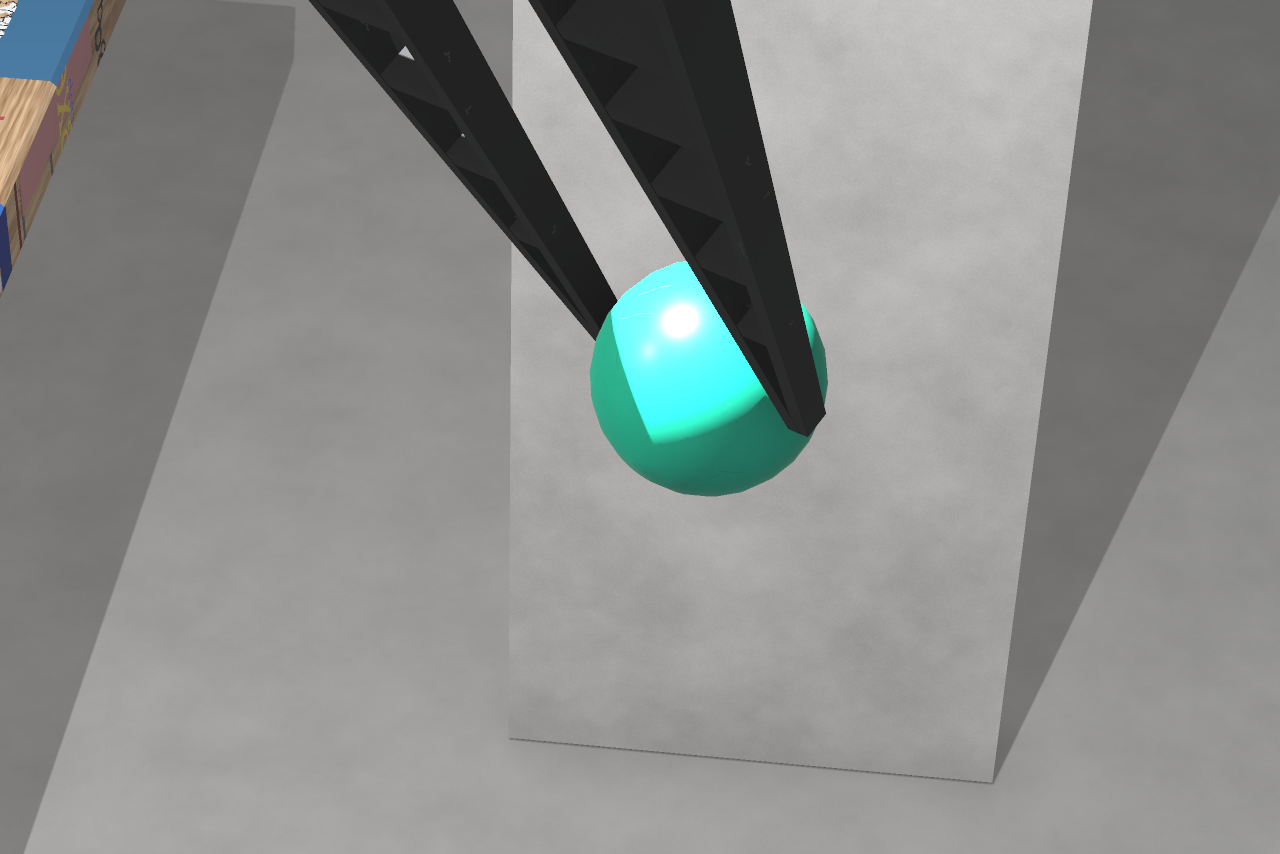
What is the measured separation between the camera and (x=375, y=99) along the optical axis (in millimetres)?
2264

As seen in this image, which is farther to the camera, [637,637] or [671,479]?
[637,637]

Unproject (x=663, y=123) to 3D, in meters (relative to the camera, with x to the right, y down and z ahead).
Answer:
(0.003, -0.043, 0.491)

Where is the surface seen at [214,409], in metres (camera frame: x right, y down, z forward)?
(-0.248, -0.010, 2.002)

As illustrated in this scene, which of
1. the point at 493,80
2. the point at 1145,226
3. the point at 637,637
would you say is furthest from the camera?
the point at 1145,226

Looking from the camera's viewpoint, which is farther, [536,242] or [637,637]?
[637,637]

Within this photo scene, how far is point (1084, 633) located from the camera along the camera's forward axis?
1.870 meters

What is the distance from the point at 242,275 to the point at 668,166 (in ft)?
5.296

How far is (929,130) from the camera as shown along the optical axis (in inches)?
60.21

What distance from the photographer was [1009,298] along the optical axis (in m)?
1.582

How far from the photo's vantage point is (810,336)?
0.567m

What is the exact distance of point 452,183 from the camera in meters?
2.190

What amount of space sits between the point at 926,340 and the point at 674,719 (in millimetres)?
278

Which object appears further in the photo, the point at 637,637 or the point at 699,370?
the point at 637,637

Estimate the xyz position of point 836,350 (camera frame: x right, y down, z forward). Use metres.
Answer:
(0.092, -0.036, 1.610)

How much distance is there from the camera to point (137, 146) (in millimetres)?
2213

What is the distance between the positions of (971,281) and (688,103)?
3.647 feet

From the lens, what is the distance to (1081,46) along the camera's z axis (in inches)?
58.84

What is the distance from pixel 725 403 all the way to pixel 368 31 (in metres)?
0.083

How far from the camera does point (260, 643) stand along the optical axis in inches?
72.65

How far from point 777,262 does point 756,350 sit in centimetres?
2.8

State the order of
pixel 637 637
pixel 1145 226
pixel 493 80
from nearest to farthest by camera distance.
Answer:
1. pixel 493 80
2. pixel 637 637
3. pixel 1145 226

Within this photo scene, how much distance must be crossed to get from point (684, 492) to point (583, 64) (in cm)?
10.4
